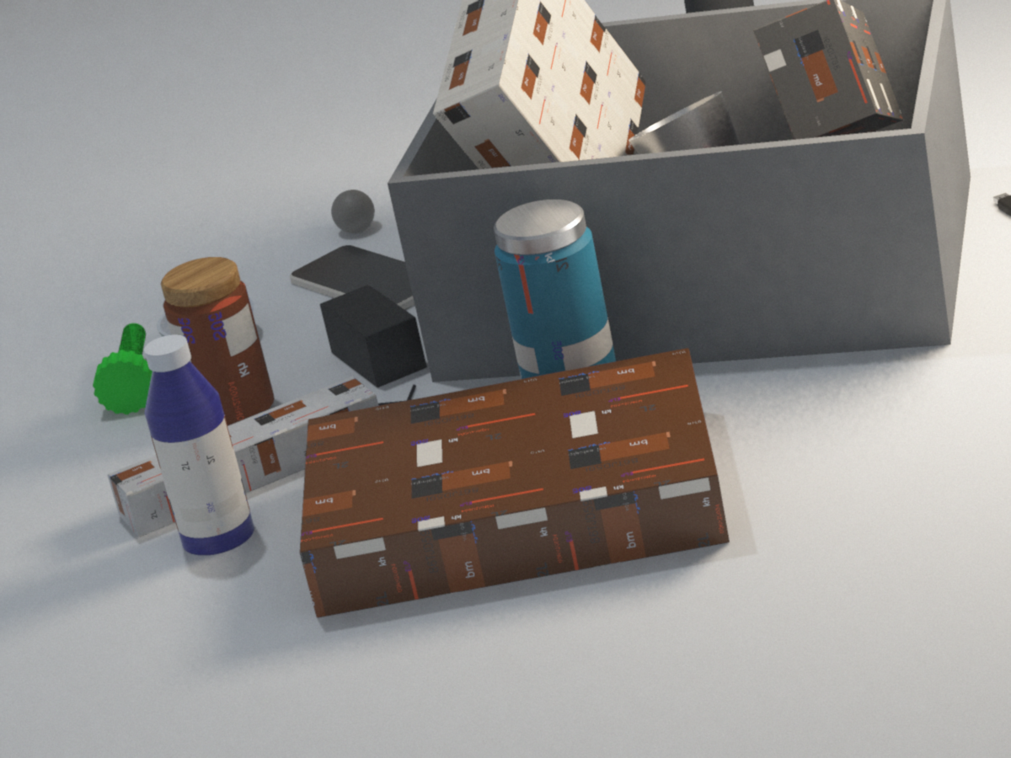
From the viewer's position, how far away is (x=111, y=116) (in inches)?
106.83

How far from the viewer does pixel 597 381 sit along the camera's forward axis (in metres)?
1.855

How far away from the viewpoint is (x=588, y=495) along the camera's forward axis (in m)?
1.713

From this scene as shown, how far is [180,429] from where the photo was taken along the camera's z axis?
5.909 feet

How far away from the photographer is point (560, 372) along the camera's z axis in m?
1.879

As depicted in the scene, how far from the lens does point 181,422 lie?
5.901 ft

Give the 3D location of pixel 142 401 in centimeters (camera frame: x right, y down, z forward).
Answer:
(-28.8, 1.8, 207.0)

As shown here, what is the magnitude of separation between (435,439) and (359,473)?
0.062 metres

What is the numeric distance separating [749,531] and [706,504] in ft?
0.139

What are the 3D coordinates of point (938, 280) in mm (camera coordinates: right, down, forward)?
(315, -72, 1895)

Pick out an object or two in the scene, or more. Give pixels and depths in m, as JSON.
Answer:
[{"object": "bottle", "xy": [195, 452], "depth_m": 1.810}, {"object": "jar", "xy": [219, 333], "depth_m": 1.975}]

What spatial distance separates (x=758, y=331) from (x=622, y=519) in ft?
0.931

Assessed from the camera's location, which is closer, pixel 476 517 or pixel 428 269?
pixel 476 517

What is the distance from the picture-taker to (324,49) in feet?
9.107

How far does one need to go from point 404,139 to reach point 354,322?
49.4 cm

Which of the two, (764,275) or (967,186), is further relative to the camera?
(967,186)

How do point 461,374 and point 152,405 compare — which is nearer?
point 152,405

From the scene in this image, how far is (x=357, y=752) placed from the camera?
1.594 meters
